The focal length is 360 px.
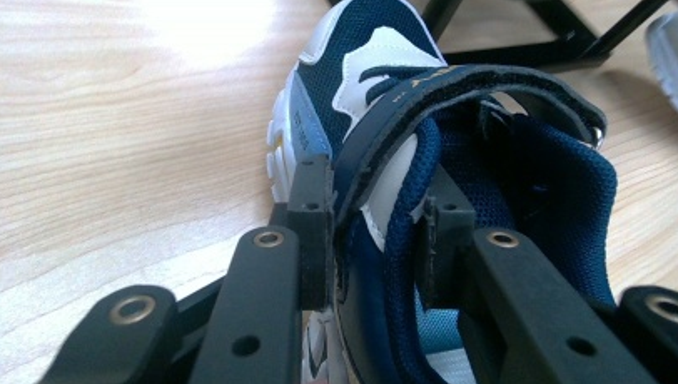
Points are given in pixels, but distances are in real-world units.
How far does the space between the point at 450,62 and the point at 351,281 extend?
225mm

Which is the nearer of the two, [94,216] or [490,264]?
[490,264]

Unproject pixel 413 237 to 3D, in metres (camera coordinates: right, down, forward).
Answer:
(0.018, 0.011, 0.086)

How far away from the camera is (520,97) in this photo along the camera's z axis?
9.5 centimetres

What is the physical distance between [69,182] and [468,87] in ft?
0.567

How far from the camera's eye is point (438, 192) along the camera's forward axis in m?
0.085

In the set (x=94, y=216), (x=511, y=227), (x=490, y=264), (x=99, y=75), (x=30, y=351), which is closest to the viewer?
(x=490, y=264)

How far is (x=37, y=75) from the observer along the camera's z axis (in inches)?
7.24

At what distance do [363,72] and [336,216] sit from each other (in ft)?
0.222

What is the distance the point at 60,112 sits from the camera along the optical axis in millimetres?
178

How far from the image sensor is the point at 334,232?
0.092m

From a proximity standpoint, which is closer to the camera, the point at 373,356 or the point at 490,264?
the point at 490,264

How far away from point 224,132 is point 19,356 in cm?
12.5

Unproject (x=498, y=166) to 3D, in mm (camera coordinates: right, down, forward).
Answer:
(51, -8, 115)

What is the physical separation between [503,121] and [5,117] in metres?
0.214

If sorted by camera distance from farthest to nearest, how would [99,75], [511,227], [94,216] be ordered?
[99,75] → [94,216] → [511,227]

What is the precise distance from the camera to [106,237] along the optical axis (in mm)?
157

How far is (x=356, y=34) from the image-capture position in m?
0.163

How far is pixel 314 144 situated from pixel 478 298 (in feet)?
0.237

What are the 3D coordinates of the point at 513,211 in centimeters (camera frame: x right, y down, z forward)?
(5.4, 0.6, 11.0)

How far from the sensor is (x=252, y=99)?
0.705ft

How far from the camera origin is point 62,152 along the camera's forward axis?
0.169m

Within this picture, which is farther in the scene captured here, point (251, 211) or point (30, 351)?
point (251, 211)
